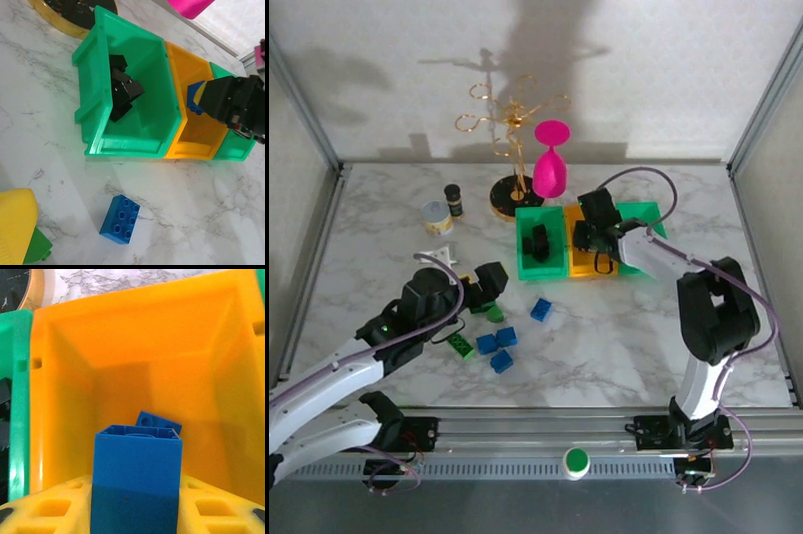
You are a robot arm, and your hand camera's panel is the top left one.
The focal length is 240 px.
How wide is the blue lego seen at (120, 219), for grasping purposes, in meters? Tell me briefly.
0.035 metres wide.
